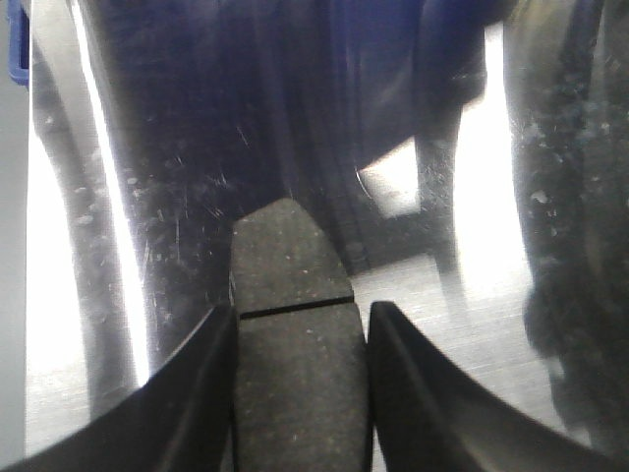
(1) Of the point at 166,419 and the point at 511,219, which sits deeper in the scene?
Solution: Between the point at 166,419 and the point at 511,219, the greater distance from the camera belongs to the point at 511,219.
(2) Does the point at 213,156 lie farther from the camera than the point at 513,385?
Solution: yes
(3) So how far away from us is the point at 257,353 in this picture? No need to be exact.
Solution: In this image, the depth of the point at 257,353 is roughly 0.11 meters.
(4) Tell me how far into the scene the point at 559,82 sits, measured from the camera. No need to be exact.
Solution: The camera is separated from the point at 559,82 by 0.34 meters.
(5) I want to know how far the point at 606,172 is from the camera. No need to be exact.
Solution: The camera sees the point at 606,172 at a depth of 0.30 meters.
